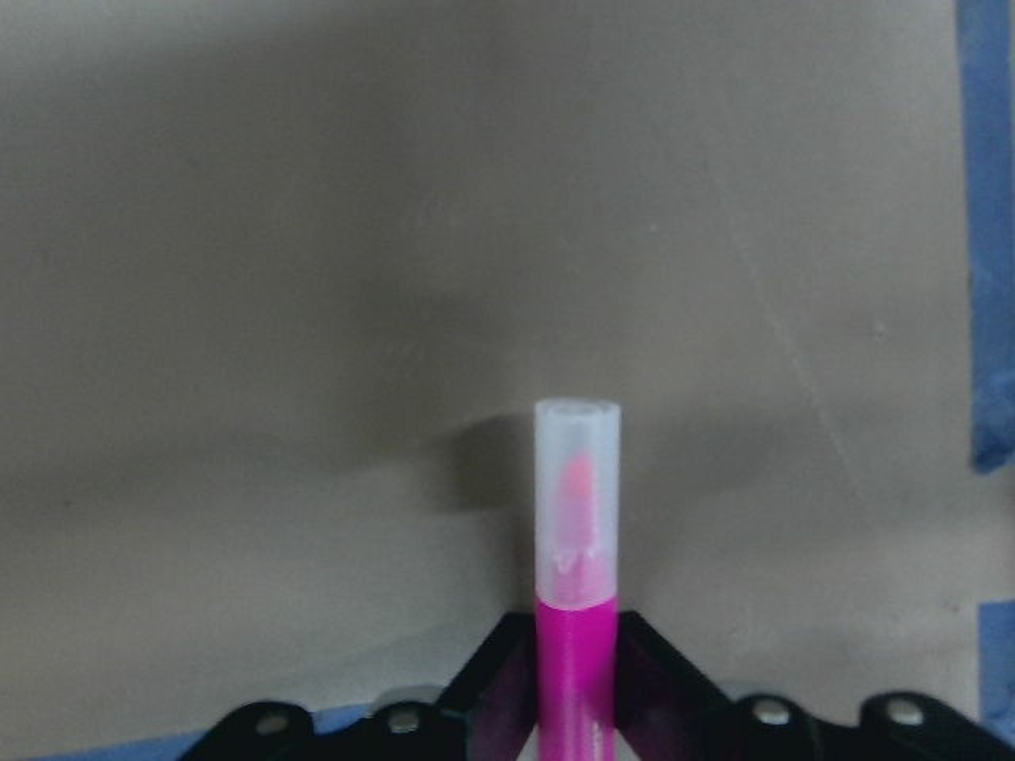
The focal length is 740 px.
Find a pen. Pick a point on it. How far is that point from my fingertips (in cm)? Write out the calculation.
Where the fingertips would meet: pixel (568, 647), depth ≈ 16.0 cm
Pen: pixel (571, 611), depth ≈ 13.6 cm
Forward = object depth − fingertip depth = 13.6 − 16.0 = -2.4 cm
Right of the fingertips ≈ -0.1 cm
Down from the fingertips ≈ -1.5 cm
Distance = √(forward² + right² + down²) = √((-2.4)² + (-0.1)² + (-1.5)²) = 2.8 cm
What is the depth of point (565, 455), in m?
0.13
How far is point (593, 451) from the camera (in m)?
0.13
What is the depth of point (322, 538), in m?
0.15
